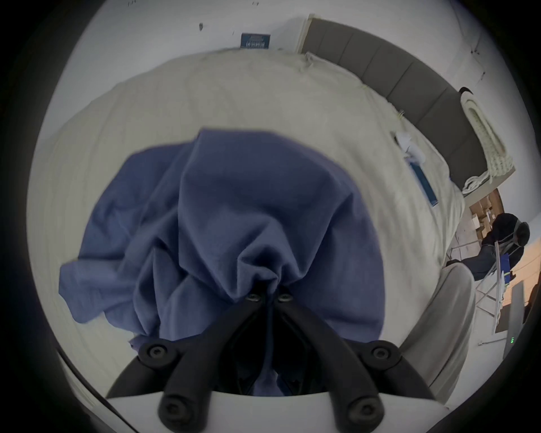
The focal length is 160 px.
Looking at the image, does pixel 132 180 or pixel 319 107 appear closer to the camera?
pixel 132 180

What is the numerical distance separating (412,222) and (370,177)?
0.408ft

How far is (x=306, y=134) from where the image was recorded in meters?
0.250

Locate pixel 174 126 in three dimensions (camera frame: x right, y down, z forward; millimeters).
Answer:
(-161, -151, 209)

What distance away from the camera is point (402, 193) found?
0.817 ft

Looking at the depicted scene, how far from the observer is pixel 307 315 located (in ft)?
0.231

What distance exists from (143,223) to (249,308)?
5.85 inches

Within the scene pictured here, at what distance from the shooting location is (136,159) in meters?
0.159

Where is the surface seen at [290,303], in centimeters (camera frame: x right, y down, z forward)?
(1.1, 4.9, 8.2)

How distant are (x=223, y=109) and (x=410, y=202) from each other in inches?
16.19

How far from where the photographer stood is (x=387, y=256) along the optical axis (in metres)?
0.192

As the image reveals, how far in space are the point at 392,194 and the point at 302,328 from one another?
293 mm

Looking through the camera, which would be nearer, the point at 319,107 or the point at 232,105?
the point at 232,105

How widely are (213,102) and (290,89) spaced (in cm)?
20.0

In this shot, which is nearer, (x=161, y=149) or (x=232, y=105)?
(x=161, y=149)

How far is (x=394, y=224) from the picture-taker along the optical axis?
217mm

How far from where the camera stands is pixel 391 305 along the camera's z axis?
0.544 feet

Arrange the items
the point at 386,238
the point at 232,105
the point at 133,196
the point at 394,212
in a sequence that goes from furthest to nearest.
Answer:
the point at 232,105, the point at 394,212, the point at 386,238, the point at 133,196

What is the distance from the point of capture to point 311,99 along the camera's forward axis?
309mm

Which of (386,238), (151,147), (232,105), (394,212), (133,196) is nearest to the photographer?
(133,196)

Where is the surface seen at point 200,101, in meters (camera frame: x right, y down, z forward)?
(-0.140, -0.231, 0.245)

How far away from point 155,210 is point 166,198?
0.064 ft

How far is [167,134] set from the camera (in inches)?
7.90
